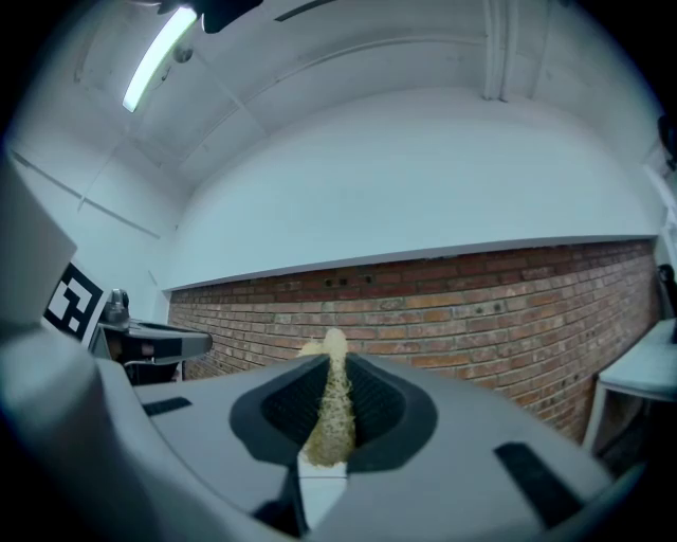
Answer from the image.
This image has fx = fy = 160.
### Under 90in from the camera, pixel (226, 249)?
Yes

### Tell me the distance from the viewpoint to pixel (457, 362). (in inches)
Approx. 18.9in

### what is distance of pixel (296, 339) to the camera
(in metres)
Approx. 0.731m

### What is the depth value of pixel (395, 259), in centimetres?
Approx. 60.9cm

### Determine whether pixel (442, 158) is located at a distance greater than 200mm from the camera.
Yes

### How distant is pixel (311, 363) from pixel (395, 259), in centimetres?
Approx. 57.6cm

